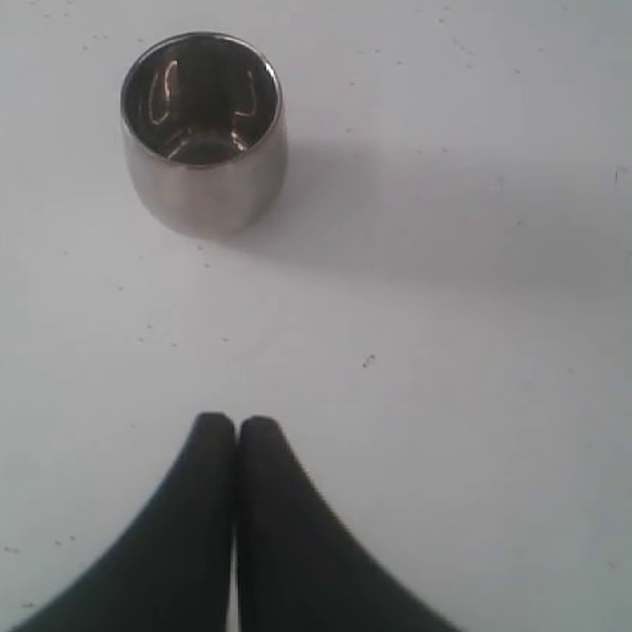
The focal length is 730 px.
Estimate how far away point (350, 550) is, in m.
0.08
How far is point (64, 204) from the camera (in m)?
0.38
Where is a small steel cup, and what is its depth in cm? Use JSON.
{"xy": [201, 97], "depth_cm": 34.1}
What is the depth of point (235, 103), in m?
0.34
